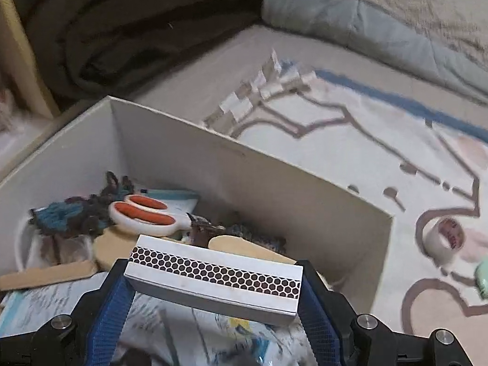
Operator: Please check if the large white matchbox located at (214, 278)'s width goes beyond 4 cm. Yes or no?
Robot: no
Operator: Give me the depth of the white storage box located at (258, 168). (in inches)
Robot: 8.2 in
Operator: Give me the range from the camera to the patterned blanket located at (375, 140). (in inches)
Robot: 13.9 in
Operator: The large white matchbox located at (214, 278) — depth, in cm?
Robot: 9.8 cm
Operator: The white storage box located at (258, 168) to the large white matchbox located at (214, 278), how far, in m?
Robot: 0.125 m
